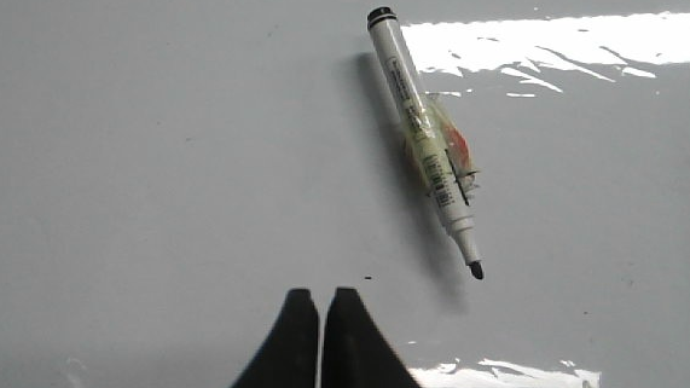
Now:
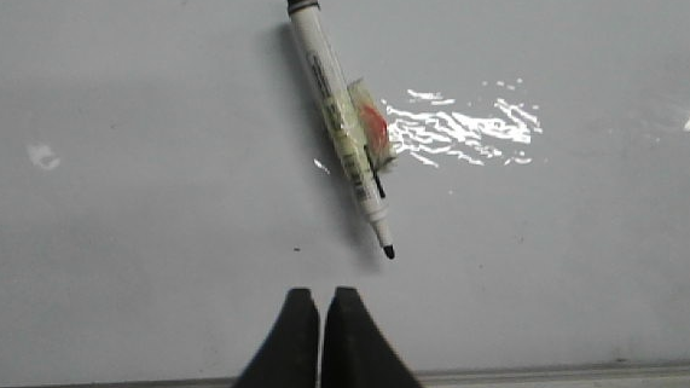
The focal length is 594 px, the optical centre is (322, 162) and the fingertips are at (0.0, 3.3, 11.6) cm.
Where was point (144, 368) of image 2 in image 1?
out of view
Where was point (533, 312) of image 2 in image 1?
[657, 376]
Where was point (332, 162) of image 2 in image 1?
[409, 183]
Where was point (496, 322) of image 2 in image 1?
[612, 386]
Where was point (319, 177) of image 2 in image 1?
[395, 199]
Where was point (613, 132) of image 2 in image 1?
out of view
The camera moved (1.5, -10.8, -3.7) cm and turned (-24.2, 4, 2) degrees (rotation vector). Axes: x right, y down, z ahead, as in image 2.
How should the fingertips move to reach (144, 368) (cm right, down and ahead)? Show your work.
Same point in image 1: out of view, so can't triangulate
Estimated depth ~ 30.4 cm
Right of the camera ~ -9.0 cm
Down from the camera ~ 10.4 cm
Offset = (right, down, depth) - fingertips = (-9.0, 10.4, 30.4) - (0.0, 3.3, 11.6) = (-9.0, 7.1, 18.8) cm
If I closed now, would that point be between the fingertips? no
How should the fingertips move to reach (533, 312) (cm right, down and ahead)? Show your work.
Same point in image 1: (657, 376)
Lens distortion: small
Corrected for the turn = (657, 376) rotated by (24.2, -4, -2) degrees = (591, 104)
Shift in y = 104 - 312 = -208 px
Pixels from centre = 104 - 162 = -58 px
Depth = (focal length * move down - pixels from centre * move ahead) / shift = (594 * (-10.8) - (-58) * (-3.7)) / (-208) = (-6415.2 - 214.6) / (-208) = -6629.8 / (-208) = 31.9 cm
Right of the camera = (x - centre x) * depth / focal length = (533 - 322) * 31.9 / 594 = 11.3 cm
Down from the camera = (y - centre y) * depth / focal length = (312 - 162) * 31.9 / 594 = 8.1 cm
Offset = (right, down, depth) - fingertips = (11.3, 8.1, 31.9) - (0.0, 3.3, 11.6) = (11.3, 4.8, 20.3) cm
If I closed now, would that point be between the fingertips? no
